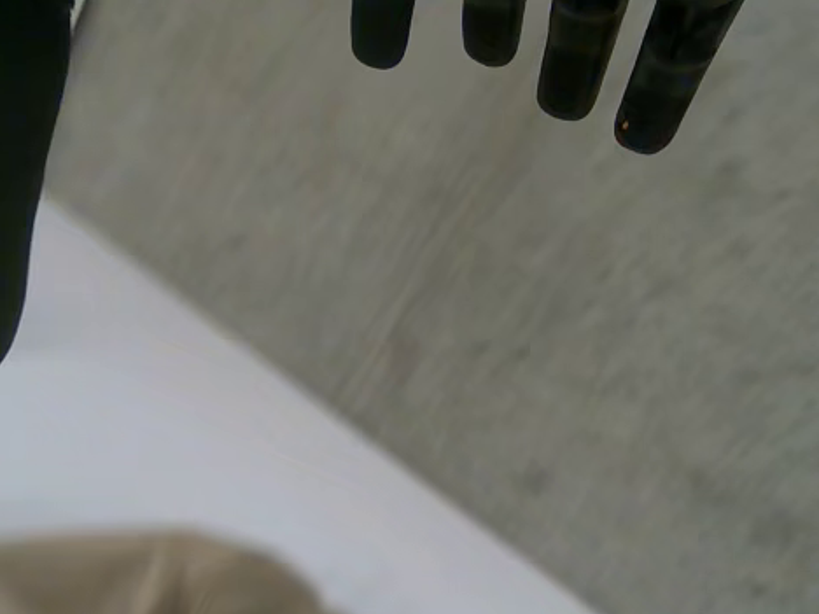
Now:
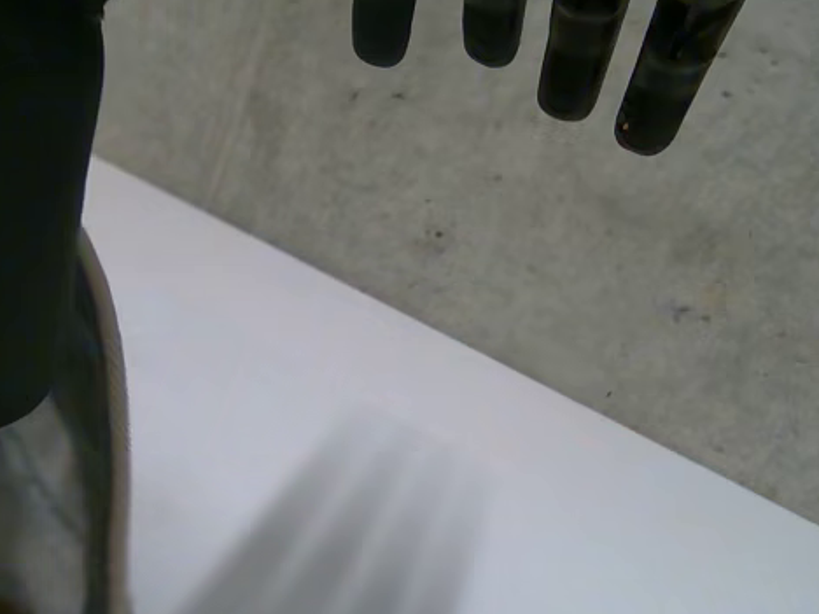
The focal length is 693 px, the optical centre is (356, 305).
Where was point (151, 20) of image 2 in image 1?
[321, 255]
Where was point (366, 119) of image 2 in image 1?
[489, 368]
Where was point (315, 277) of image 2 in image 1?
[425, 494]
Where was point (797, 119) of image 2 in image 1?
out of view
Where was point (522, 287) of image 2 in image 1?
[610, 537]
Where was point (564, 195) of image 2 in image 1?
[656, 463]
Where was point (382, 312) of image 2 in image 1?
[480, 536]
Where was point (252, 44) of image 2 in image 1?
[402, 290]
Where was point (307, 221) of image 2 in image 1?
[423, 441]
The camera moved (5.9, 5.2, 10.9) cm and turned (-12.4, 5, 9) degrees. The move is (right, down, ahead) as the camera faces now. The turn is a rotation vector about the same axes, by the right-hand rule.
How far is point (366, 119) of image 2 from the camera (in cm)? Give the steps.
In image 1: (489, 368)
Lens distortion: small
With the camera's turn undone = (489, 368) rotated by (12.4, -5, -9) degrees = (424, 201)
Shift in y = 201 - 119 = 82 px
Pixels from centre = 201 - 305 = -104 px
Depth = (focal length * move down - pixels from centre * move ahead) / shift = (693 * 5.2 - (-104) * 10.9) / 82 = (3603.6 - (-1133.6)) / 82 = 4737.2 / 82 = 57.8 cm
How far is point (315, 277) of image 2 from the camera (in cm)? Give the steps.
In image 1: (425, 494)
Lens distortion: small
With the camera's turn undone = (425, 494) rotated by (12.4, -5, -9) degrees = (379, 332)
Shift in x = 379 - 315 = 64 px
Pixels from centre = 379 - 356 = 23 px
Depth = (focal length * move right - pixels from centre * move ahead) / shift = (693 * 5.9 - 23 * 10.9) / 64 = (4088.7 - 250.7) / 64 = 3838 / 64 = 60.0 cm
